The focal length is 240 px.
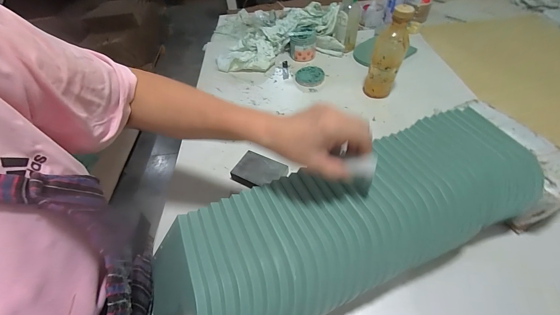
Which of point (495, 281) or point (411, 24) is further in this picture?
point (411, 24)

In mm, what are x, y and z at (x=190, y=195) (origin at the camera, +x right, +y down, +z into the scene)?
(-189, 80, 513)

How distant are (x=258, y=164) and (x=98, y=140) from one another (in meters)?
0.281

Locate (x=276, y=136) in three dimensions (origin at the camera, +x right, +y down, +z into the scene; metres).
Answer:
(-0.004, -0.025, 0.285)

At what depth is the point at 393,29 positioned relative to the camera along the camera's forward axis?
1.734 feet

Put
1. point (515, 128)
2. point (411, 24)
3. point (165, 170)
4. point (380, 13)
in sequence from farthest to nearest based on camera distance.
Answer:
point (165, 170), point (380, 13), point (411, 24), point (515, 128)

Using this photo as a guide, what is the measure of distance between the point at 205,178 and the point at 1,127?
1.171ft

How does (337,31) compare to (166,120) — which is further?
(337,31)

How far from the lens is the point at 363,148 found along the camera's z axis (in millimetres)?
283

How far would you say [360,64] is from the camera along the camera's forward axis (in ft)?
2.513

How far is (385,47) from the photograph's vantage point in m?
0.554

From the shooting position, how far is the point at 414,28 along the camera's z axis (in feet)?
2.704

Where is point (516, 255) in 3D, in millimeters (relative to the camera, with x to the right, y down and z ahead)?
(377, 157, 386)

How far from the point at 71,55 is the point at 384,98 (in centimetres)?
63.5

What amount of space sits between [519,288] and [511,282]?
11mm

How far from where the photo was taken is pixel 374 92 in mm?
633

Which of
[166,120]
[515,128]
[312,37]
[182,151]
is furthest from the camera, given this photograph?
[312,37]

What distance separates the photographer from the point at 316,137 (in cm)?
26.7

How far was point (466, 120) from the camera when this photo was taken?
40.5 centimetres

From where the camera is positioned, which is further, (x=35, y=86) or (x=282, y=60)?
(x=282, y=60)

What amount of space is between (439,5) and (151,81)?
1.206 metres

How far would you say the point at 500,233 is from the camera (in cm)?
41.0

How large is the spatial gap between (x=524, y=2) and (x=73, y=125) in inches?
57.89
